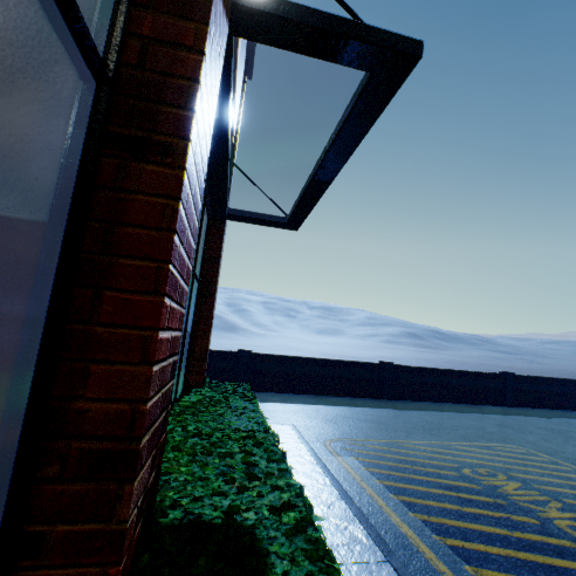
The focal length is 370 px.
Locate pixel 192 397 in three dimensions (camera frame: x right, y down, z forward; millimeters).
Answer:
(-1191, 1388, 4939)

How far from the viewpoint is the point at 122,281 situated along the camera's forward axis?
1.26m

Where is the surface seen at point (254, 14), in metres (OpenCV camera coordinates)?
(-0.20, -1.66, 2.25)

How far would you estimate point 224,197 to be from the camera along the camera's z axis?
5415 mm

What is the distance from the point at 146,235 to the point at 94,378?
0.47 metres

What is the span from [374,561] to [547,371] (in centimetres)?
3628

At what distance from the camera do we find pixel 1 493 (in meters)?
1.10

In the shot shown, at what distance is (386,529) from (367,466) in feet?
7.48

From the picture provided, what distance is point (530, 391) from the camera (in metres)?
16.7

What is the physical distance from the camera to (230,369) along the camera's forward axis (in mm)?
14646

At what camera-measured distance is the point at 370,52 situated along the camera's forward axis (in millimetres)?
2397

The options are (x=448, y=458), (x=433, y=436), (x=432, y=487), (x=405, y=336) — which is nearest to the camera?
(x=432, y=487)

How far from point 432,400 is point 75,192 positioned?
1696 centimetres

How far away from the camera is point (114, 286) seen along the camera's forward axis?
1.25 metres

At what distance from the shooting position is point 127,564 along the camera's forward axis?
49.7 inches

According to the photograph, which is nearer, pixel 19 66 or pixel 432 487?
pixel 19 66

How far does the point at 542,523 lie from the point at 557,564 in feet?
3.53

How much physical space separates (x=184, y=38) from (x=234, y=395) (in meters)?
4.77

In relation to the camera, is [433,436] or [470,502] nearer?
[470,502]

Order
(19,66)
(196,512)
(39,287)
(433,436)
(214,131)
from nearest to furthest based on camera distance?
(39,287) < (19,66) < (196,512) < (214,131) < (433,436)

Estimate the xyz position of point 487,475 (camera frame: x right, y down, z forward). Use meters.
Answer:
(3.58, 3.35, 6.51)

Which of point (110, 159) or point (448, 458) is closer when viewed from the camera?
point (110, 159)

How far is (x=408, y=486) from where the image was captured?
18.9ft
